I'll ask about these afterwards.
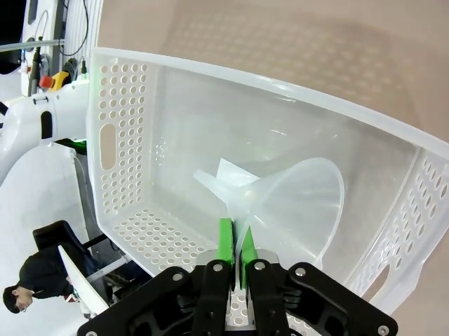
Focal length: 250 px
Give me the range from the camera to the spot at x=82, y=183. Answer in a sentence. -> I'd estimate 2.401 m.
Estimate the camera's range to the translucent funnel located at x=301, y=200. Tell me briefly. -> 0.184 m, roughly.
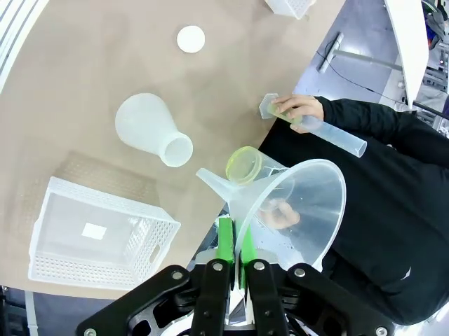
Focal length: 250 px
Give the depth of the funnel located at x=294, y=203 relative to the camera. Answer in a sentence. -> It's about 0.182 m away.
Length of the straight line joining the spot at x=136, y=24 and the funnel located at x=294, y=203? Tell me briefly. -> 0.387 m
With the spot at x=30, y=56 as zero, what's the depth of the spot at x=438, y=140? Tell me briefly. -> 0.180 m behind.
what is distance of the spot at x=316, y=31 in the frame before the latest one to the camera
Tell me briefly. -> 0.156 m.
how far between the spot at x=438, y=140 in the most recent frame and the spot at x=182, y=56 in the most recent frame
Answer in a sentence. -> They're about 0.620 m apart.
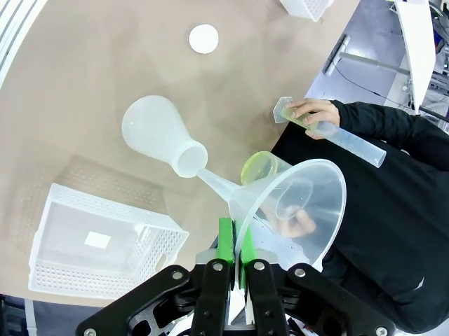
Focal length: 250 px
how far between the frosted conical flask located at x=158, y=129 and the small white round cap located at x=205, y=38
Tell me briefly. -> Around 0.198 m.
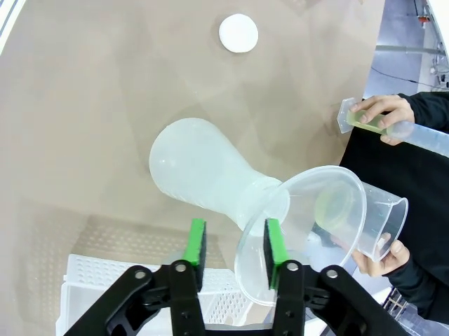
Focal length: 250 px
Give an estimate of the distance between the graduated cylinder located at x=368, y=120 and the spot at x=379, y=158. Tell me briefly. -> Around 0.135 m.
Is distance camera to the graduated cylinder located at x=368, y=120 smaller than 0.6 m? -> Yes
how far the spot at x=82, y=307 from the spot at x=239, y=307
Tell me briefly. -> Somewhere around 0.252 m.
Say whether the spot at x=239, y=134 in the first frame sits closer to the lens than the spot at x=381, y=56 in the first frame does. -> No
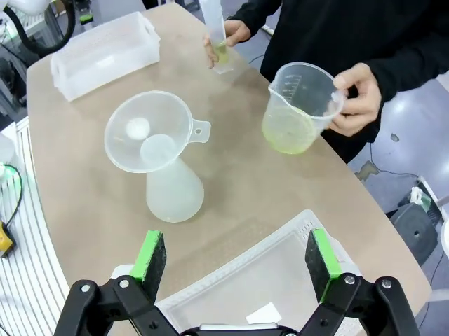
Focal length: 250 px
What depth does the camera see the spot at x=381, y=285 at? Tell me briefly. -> 0.081 m or so.
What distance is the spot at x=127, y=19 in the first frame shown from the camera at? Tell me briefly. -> Approximately 0.262 m.
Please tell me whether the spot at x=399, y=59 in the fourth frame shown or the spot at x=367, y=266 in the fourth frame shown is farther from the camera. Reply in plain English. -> The spot at x=399, y=59 in the fourth frame shown, by depth.
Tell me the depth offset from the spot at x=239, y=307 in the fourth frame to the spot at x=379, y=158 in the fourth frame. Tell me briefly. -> About 0.075 m.
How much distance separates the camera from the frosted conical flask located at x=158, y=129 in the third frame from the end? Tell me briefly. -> About 0.335 m.
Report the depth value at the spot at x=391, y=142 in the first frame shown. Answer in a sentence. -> It's about 0.151 m away.
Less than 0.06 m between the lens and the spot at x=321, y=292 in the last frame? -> No
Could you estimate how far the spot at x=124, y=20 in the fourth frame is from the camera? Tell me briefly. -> Approximately 0.234 m.
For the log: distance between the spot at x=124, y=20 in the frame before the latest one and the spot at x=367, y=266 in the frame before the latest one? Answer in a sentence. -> That's roughly 0.471 m.
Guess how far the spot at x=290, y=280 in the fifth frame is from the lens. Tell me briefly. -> 0.398 m, roughly.
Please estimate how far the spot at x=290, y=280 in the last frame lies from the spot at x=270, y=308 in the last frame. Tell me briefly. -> Just about 0.059 m.
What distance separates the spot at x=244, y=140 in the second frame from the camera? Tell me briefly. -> About 0.630 m.
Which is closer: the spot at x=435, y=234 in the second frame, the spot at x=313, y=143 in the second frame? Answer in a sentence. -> The closer one is the spot at x=435, y=234 in the second frame.
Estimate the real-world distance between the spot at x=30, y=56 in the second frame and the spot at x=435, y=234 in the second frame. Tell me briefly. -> Just about 0.820 m.
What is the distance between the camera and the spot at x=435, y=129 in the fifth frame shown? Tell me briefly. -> Depth: 1.691 m.
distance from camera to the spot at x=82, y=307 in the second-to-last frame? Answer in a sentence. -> Its depth is about 0.303 m.
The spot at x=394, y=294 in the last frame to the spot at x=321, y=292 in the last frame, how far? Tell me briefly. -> Estimated: 0.035 m.
